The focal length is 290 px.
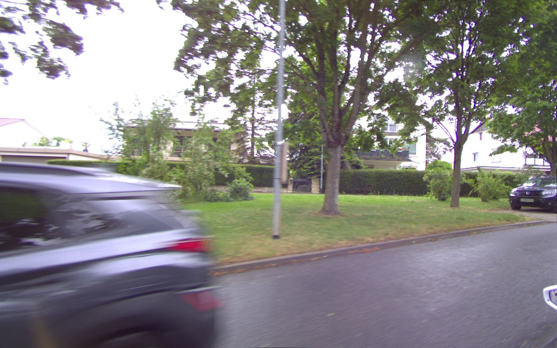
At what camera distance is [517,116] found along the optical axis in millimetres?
17123

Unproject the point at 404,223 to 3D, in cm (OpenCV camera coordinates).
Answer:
(339, 125, 781)

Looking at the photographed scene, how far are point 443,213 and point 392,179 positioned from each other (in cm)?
1294

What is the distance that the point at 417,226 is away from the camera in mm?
7559

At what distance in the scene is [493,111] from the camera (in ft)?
61.4

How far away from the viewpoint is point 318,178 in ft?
72.1

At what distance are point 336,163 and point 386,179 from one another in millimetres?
14427

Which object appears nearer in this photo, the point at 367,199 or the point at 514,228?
the point at 514,228

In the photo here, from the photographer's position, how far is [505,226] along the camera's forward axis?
8.58m

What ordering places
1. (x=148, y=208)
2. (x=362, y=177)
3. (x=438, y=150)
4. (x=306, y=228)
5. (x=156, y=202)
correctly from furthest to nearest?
(x=438, y=150) > (x=362, y=177) > (x=306, y=228) > (x=156, y=202) > (x=148, y=208)

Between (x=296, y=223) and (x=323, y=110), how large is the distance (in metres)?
3.93

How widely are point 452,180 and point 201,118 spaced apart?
1255 cm

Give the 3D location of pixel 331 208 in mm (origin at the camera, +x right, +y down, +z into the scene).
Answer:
(1633, 1020, 9248)

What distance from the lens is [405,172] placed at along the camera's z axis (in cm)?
2235

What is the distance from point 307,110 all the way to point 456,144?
7950 millimetres

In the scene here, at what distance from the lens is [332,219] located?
8300mm

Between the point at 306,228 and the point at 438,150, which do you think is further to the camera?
the point at 438,150

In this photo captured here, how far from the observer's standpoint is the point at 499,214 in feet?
31.8

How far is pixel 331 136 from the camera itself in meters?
9.24

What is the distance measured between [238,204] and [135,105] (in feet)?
48.5

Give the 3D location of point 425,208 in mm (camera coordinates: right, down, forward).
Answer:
(5813, 1232, 11492)

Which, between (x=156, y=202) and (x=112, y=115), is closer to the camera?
(x=156, y=202)

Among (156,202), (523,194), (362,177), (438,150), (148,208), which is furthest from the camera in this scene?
(438,150)
